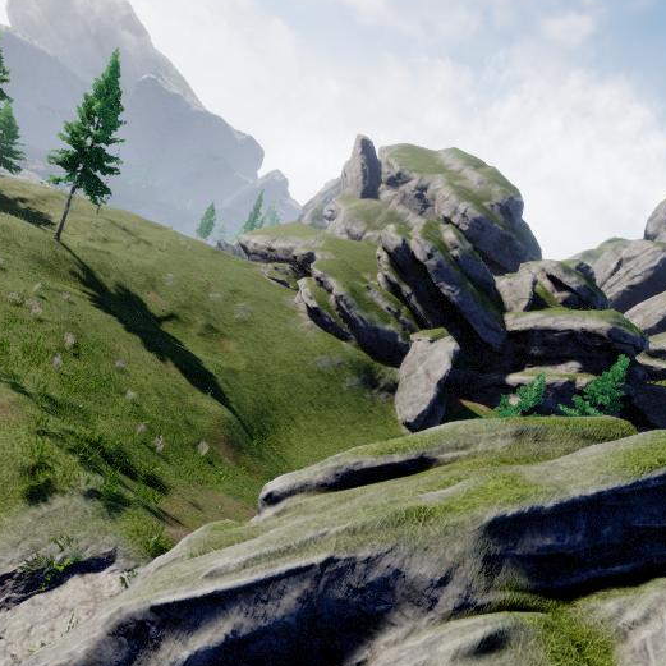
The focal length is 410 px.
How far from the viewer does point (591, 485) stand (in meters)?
5.43

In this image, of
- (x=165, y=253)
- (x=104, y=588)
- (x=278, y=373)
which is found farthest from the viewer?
(x=165, y=253)

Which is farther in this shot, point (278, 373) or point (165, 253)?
point (165, 253)

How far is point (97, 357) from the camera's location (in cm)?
2293

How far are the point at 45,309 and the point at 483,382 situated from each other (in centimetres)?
3886

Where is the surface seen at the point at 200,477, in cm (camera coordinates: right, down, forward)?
(-556, 600, 1752)

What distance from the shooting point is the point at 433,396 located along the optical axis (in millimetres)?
36655

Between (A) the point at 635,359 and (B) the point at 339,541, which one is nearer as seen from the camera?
(B) the point at 339,541

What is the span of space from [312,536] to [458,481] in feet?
8.01

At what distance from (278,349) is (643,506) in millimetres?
34370

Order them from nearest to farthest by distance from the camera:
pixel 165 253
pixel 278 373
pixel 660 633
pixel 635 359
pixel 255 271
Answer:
pixel 660 633
pixel 278 373
pixel 635 359
pixel 165 253
pixel 255 271

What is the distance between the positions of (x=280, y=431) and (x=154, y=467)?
1573 cm

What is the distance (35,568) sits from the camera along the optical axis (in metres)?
9.55

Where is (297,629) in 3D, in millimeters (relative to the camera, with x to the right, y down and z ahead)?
(-456, 3782, 5452)

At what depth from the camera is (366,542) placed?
18.1 ft

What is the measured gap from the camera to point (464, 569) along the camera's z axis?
5.20 meters

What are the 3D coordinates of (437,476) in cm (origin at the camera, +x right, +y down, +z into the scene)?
(174, 236, 692)

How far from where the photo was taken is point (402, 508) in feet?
18.9

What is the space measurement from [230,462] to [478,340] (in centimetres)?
3020

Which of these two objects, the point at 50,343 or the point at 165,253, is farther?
the point at 165,253

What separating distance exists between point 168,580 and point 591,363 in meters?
41.3

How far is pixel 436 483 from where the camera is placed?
664 cm

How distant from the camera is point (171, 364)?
27.6 metres
